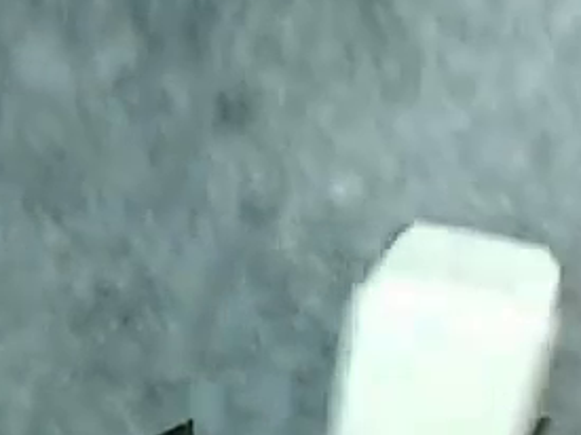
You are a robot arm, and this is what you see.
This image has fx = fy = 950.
camera-to-surface at [184, 262] distance (m): 0.137
the surface at [91, 85] observed depth (m): 0.133
the surface at [172, 368] z distance from camera (m): 0.141
the surface at [146, 406] camera range (m): 0.142
distance camera to the surface at [385, 7] (m): 0.128
lens-to-surface at [205, 165] distance (m): 0.134
